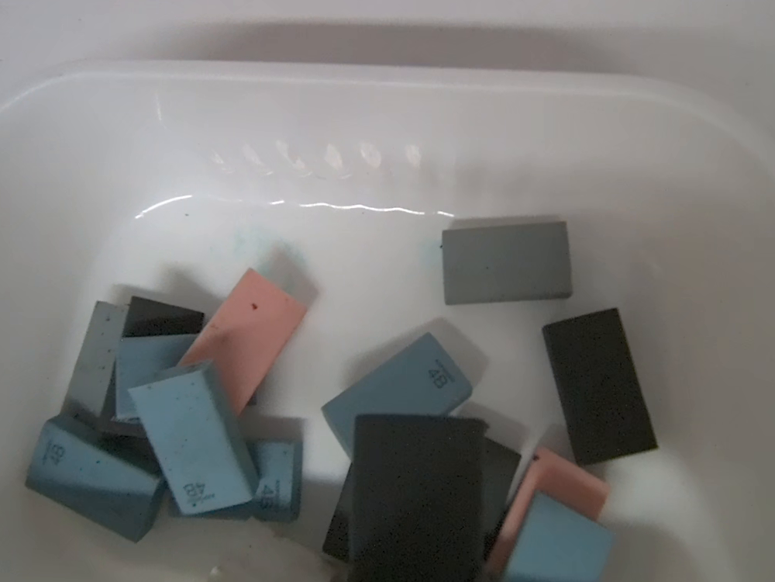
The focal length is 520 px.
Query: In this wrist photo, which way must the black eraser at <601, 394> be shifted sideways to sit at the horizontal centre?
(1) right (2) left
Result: 2
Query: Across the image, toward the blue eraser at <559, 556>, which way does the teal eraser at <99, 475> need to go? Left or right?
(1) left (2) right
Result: 2
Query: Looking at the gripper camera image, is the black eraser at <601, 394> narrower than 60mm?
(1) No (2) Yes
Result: 2
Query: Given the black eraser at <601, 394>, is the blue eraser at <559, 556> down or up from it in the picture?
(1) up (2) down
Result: 2
